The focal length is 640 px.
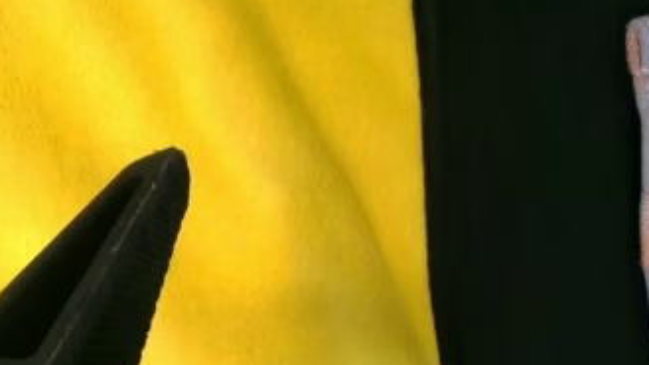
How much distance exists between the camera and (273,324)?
0.231 meters

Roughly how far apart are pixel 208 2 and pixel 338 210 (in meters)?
0.083

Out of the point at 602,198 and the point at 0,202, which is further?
the point at 602,198

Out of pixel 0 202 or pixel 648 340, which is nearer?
pixel 0 202

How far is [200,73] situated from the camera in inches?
8.83

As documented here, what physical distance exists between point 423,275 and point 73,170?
129 mm

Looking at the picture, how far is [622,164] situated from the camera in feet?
0.801

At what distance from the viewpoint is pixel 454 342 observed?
24.1 centimetres

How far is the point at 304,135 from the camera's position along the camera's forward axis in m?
0.229

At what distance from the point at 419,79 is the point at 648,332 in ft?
0.453

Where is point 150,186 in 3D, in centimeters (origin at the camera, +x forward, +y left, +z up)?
(10.9, 2.9, -0.1)

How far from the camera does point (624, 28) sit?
0.239 m

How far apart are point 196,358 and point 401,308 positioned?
0.254 ft

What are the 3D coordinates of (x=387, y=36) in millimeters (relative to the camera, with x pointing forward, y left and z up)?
(235, -23, 52)

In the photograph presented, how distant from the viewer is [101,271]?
90 millimetres

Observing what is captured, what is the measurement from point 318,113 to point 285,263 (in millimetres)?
55

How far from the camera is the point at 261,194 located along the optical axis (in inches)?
8.99

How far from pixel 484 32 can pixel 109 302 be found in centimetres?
18.7

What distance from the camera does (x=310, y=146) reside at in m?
0.230

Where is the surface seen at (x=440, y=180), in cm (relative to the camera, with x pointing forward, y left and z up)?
(23.8, -4.4, 0.0)
